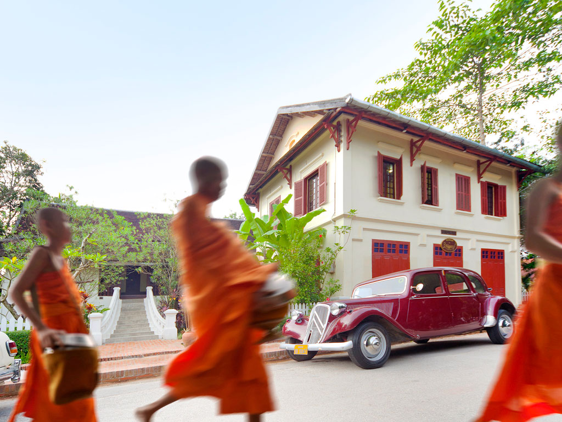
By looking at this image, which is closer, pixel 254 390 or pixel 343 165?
pixel 254 390

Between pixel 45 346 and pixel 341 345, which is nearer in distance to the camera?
pixel 45 346

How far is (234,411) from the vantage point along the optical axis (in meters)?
2.38

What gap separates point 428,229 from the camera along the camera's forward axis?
14719 mm

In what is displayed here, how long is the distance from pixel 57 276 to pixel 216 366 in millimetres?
1225

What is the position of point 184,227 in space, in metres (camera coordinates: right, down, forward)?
(-0.62, 0.10, 2.55)

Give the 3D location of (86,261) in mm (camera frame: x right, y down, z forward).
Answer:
(-7063, 1823, 14383)

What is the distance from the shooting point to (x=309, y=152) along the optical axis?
15.7 metres

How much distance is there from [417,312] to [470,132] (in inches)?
736

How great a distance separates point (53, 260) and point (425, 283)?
6839mm

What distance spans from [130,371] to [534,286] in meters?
6.81

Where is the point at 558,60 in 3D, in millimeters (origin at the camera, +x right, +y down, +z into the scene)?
(12673, -6868, 18062)

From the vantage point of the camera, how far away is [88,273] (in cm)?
1512

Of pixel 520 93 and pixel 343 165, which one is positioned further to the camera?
pixel 520 93

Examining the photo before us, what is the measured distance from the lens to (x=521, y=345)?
2.48 metres

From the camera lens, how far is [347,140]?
13.0 m

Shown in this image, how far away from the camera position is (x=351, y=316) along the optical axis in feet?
21.6

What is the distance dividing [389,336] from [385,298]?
0.65 metres

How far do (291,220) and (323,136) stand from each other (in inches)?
146

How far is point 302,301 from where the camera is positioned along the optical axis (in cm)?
1191

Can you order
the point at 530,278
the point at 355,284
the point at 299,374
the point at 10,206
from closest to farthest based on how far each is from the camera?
1. the point at 299,374
2. the point at 355,284
3. the point at 530,278
4. the point at 10,206

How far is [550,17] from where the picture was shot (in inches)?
675

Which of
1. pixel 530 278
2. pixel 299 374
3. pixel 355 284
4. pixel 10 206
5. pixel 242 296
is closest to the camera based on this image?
pixel 242 296
